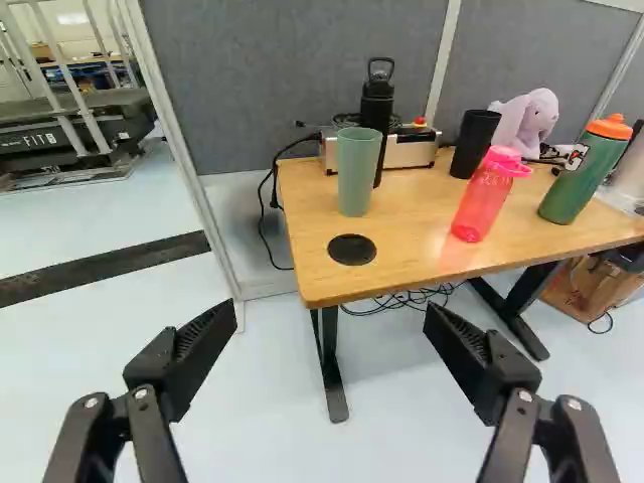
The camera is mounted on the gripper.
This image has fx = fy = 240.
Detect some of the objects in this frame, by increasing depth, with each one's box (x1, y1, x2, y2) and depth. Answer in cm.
1. pink water bottle: [451, 145, 532, 243]; 41.1 cm
2. green bottle: [537, 114, 632, 224]; 41.9 cm
3. green cup: [337, 127, 382, 217]; 43.5 cm
4. black water bottle: [360, 57, 394, 188]; 52.9 cm
5. black cup: [450, 110, 501, 179]; 61.3 cm
6. pink plush toy: [488, 88, 558, 159]; 72.8 cm
7. cardboard box: [540, 256, 644, 324]; 109.2 cm

